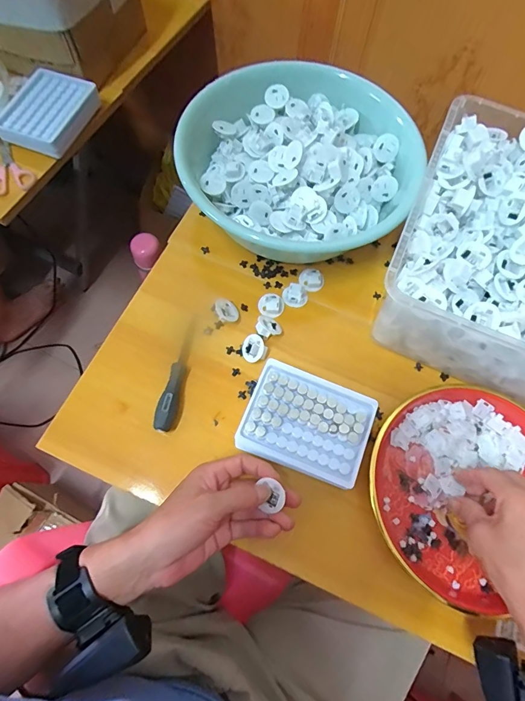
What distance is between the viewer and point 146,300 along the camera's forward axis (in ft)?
1.494

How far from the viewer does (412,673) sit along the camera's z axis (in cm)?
42.4

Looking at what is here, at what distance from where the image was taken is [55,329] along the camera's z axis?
34.85 inches

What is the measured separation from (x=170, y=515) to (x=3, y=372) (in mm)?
713

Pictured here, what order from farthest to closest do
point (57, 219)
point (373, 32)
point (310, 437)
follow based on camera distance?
point (57, 219), point (373, 32), point (310, 437)

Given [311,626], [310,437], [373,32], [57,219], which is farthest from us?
[57,219]

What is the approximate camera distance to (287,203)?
0.464 metres

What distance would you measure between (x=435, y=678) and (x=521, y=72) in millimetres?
1074

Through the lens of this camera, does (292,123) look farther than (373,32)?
No

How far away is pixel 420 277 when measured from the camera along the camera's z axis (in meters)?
0.368

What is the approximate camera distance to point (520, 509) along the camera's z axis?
12.55 inches

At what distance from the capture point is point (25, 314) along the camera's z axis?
2.811 feet

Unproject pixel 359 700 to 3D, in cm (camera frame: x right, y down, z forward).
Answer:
(10.4, 37.2, 40.0)

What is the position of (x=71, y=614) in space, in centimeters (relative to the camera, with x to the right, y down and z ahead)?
(-15.1, 20.8, 29.7)

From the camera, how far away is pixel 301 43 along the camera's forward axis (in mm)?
651

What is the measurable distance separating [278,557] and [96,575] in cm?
17.0

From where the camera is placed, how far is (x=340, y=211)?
1.520 ft

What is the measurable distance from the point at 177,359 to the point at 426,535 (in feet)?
1.076

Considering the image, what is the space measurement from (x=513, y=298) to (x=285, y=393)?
254mm

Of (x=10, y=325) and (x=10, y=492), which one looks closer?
(x=10, y=492)

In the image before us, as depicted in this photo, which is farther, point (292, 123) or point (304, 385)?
point (292, 123)

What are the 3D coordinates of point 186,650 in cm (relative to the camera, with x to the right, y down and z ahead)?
(-7.6, 29.8, 37.3)

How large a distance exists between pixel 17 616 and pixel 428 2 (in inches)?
33.79
